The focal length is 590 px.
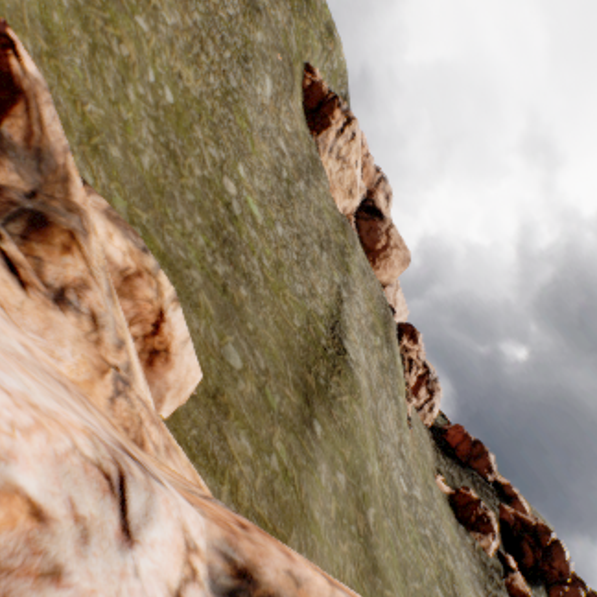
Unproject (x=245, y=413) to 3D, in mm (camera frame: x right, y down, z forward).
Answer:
(-1891, 4379, 22420)

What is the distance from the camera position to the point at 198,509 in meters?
7.12

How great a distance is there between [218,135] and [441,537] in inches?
1347

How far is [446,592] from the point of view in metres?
38.6

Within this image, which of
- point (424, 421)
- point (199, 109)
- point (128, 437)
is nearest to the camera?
point (128, 437)

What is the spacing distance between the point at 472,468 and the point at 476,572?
19764mm

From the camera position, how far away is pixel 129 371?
38.2 feet

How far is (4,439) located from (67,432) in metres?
0.92

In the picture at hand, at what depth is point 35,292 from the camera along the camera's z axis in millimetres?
10646

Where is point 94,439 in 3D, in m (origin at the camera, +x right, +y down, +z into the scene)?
(-1.68, 1.19, 5.10)

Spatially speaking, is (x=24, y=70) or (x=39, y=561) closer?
(x=39, y=561)

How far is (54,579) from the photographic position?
12.0ft

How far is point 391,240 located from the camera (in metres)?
67.0

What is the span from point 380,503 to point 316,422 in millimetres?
7714

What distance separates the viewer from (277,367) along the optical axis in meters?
27.6

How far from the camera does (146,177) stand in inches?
992

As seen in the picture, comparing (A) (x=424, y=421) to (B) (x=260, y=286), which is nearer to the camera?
(B) (x=260, y=286)

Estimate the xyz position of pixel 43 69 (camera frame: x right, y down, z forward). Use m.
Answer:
(-8.22, -7.45, 20.33)

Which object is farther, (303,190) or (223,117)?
(303,190)

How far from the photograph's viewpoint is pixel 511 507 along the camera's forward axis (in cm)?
6559

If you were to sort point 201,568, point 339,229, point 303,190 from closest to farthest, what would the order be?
point 201,568, point 303,190, point 339,229

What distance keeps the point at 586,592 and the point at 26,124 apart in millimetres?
77773

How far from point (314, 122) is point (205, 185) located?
111 ft
